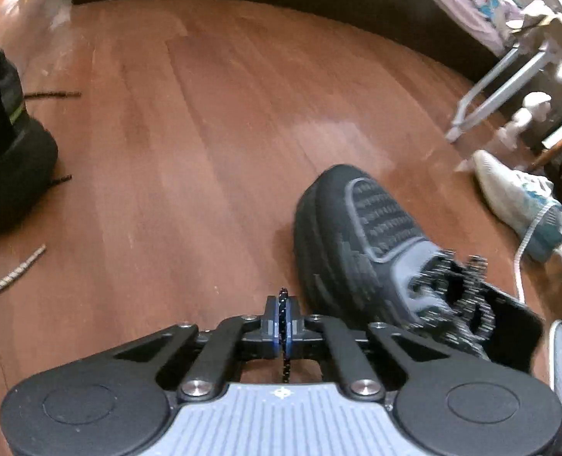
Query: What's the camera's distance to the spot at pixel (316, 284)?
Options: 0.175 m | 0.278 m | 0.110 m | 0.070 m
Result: 0.175 m
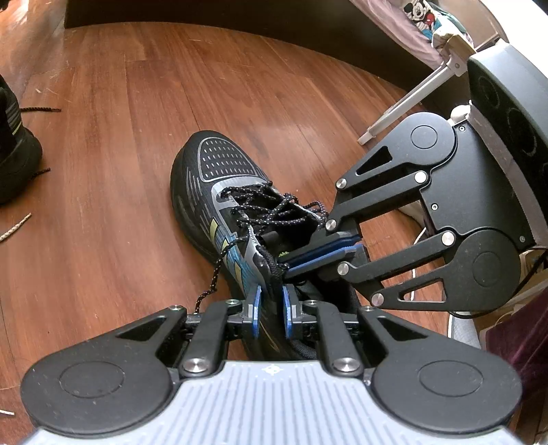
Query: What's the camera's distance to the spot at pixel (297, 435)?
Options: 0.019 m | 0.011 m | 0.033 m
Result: 0.033 m
